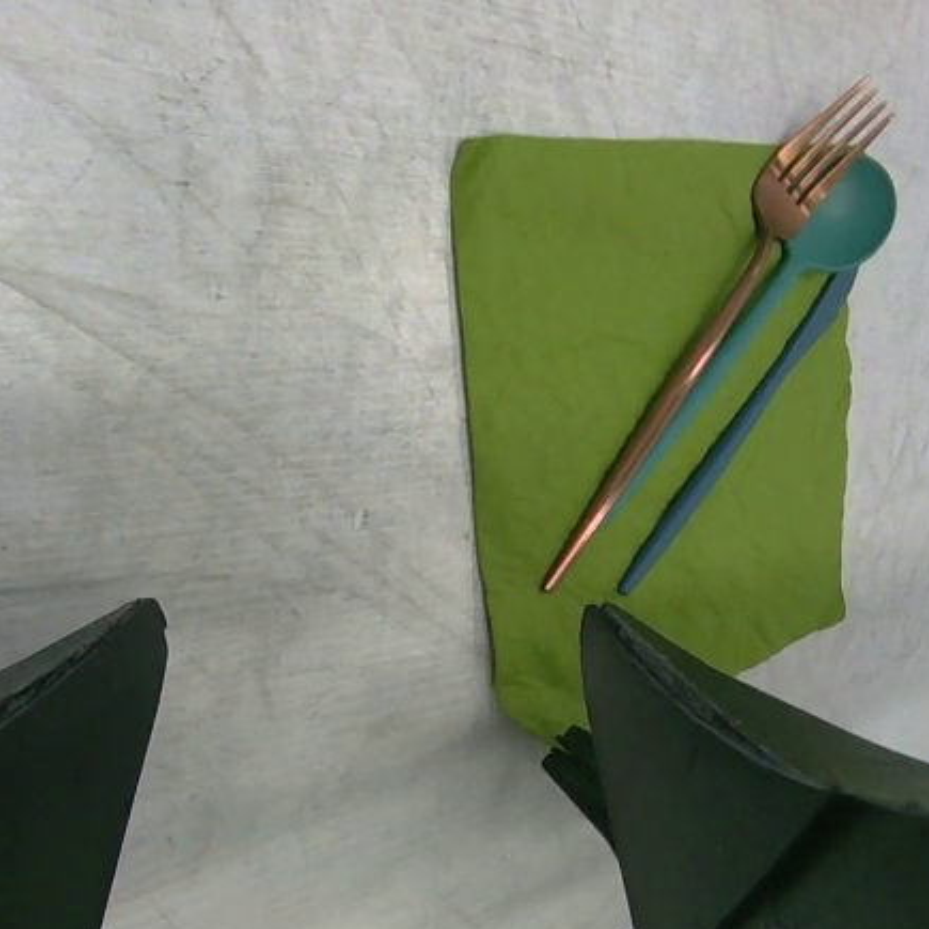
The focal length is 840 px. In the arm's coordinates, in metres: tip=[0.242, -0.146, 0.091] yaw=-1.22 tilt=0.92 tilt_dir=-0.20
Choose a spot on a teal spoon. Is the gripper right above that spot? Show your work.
Teal spoon: pixel (851, 223)
Where the gripper would land: (216, 552)
Offset right in the picture ≈ 0.242 m
Offset up in the picture ≈ 0.105 m
Picture right, in the arm's axes = (cos(yaw), sin(yaw)) = (cos(-1.22), sin(-1.22)) = (0.344, -0.939)
Picture up, in the arm's axes = (-sin(yaw), cos(yaw)) = (0.939, 0.344)
Move = offset right · picture right + offset up · picture up = 0.242 · (0.344, -0.939) + 0.105 · (0.939, 0.344) = (0.182, -0.191) m
Target = tip + move = (0.242, -0.146) + (0.182, -0.191) = (0.424, -0.337) m
Distance to move = √(0.182² + (-0.191)²) = 0.264 m
Lined up (within 0.02 m)? 0.264 ≥ 0.02, so no
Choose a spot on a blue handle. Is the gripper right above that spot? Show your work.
Blue handle: pixel (827, 308)
Where the gripper would land: (216, 552)
Offset right in the picture ≈ 0.252 m
Offset up in the picture ≈ 0.075 m
Picture right, in the arm's axes = (cos(yaw), sin(yaw)) = (cos(-1.22), sin(-1.22)) = (0.344, -0.939)
Picture up, in the arm's axes = (-sin(yaw), cos(yaw)) = (0.939, 0.344)
Move = offset right · picture right + offset up · picture up = 0.252 · (0.344, -0.939) + 0.075 · (0.939, 0.344) = (0.157, -0.211) m
Target = tip + move = (0.242, -0.146) + (0.157, -0.211) = (0.399, -0.357) m
Distance to move = √(0.157² + (-0.211)²) = 0.263 m
Lined up (within 0.02 m)? 0.263 ≥ 0.02, so no
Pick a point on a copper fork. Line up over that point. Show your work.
Copper fork: pixel (823, 150)
Where the gripper would land: (216, 552)
Offset right in the picture ≈ 0.225 m
Offset up in the picture ≈ 0.129 m
Picture right, in the arm's axes = (cos(yaw), sin(yaw)) = (cos(-1.22), sin(-1.22)) = (0.344, -0.939)
Picture up, in the arm's axes = (-sin(yaw), cos(yaw)) = (0.939, 0.344)
Move = offset right · picture right + offset up · picture up = 0.225 · (0.344, -0.939) + 0.129 · (0.939, 0.344) = (0.199, -0.167) m
Target = tip + move = (0.242, -0.146) + (0.199, -0.167) = (0.441, -0.313) m
Distance to move = √(0.199² + (-0.167)²) = 0.260 m
Already lined up (within 0.02 m)? 0.260 ≥ 0.02, so no
